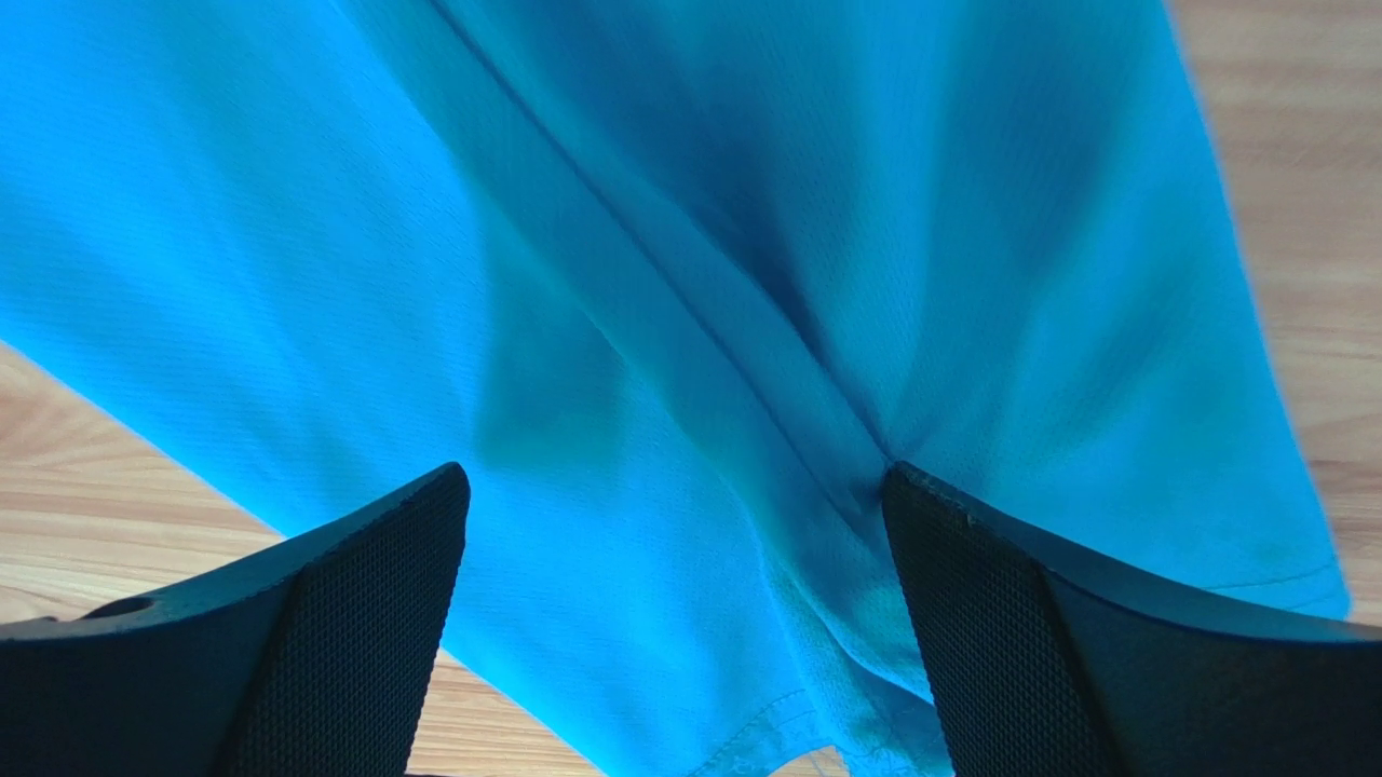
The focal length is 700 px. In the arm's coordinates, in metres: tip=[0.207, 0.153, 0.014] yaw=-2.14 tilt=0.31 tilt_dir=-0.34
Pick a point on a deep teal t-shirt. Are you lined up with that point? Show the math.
Deep teal t-shirt: pixel (664, 255)
Spot straight below the gripper: (680, 459)
Gap right in the picture ≈ -0.002 m
Gap up in the picture ≈ 0.047 m
Picture right, in the arm's axes = (cos(yaw), sin(yaw)) = (cos(-2.14), sin(-2.14)) = (-0.539, -0.842)
Picture up, in the arm's axes = (-sin(yaw), cos(yaw)) = (0.842, -0.539)
Move = gap right · picture right + gap up · picture up = -0.002 · (-0.539, -0.842) + 0.047 · (0.842, -0.539) = (0.041, -0.024) m
Goal = tip + move = (0.207, 0.153) + (0.041, -0.024) = (0.248, 0.129) m
Length of the move = √(0.041² + (-0.024)²) = 0.048 m
Lined up (within 0.02 m)? 0.048 ≥ 0.02, so no
